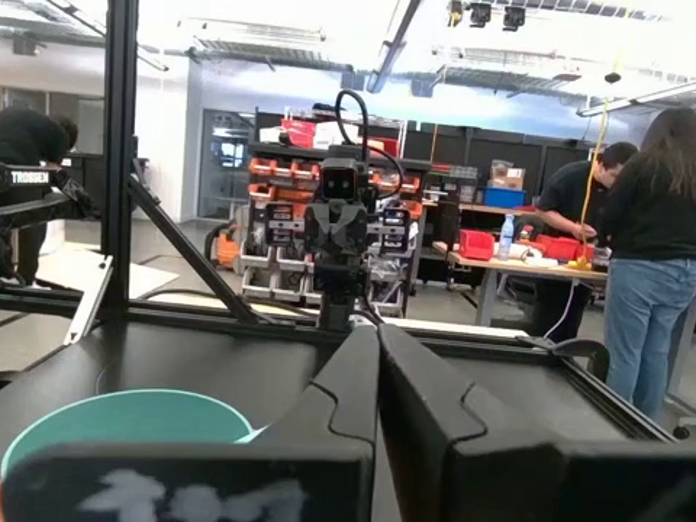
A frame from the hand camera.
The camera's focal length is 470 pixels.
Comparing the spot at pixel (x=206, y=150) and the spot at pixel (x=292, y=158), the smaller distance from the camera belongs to the spot at pixel (x=292, y=158).
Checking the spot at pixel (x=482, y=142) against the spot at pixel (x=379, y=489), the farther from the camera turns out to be the spot at pixel (x=482, y=142).
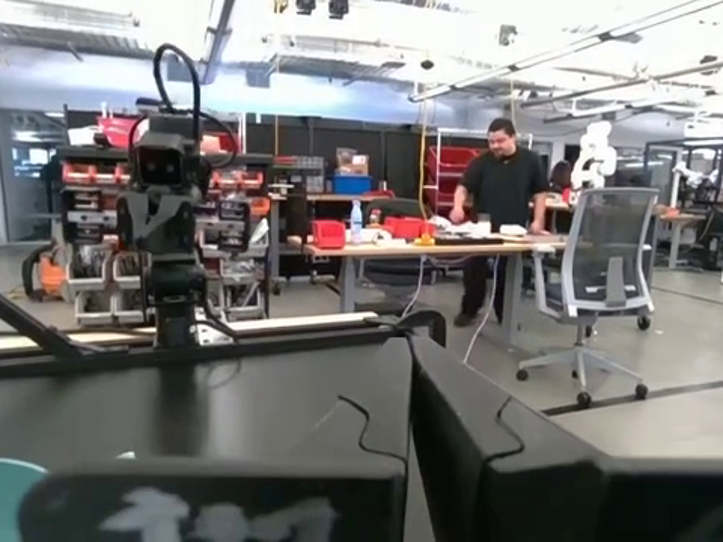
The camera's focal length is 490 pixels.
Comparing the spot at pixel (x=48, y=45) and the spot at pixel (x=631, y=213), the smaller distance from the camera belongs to the spot at pixel (x=631, y=213).
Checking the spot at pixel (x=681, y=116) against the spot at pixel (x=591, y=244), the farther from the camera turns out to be the spot at pixel (x=681, y=116).
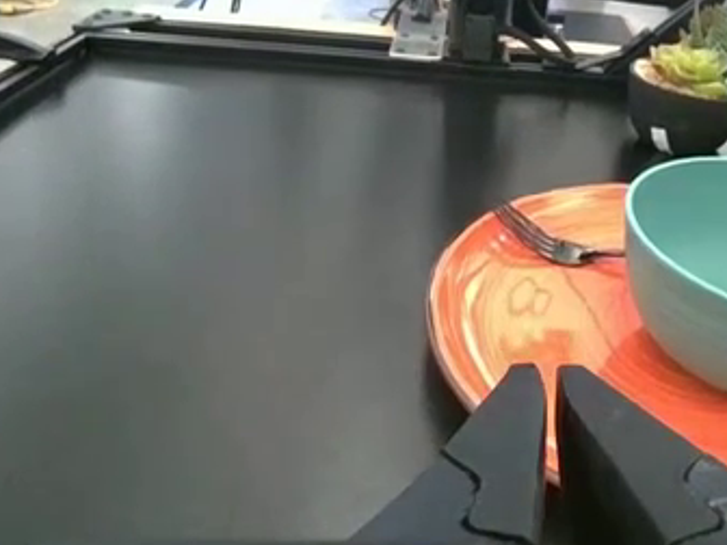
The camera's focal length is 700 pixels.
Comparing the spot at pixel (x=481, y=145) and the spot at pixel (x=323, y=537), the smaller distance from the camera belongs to the spot at pixel (x=323, y=537).
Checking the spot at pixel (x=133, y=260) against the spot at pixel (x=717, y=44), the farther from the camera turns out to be the spot at pixel (x=717, y=44).
